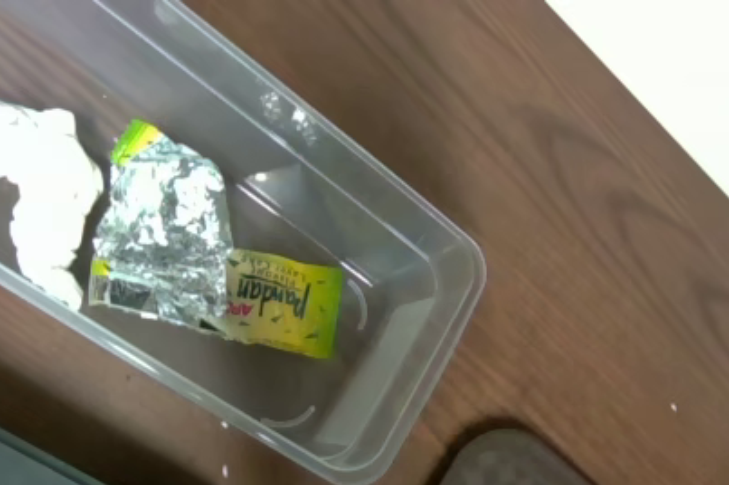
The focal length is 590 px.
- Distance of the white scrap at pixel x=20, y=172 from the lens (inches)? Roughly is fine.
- 11 in.
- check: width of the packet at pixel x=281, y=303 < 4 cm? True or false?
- False.
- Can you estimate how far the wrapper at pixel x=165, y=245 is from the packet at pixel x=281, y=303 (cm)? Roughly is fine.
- 7 cm.
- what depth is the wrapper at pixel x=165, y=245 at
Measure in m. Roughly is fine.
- 0.30 m.
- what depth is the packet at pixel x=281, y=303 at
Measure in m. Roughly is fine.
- 0.33 m.
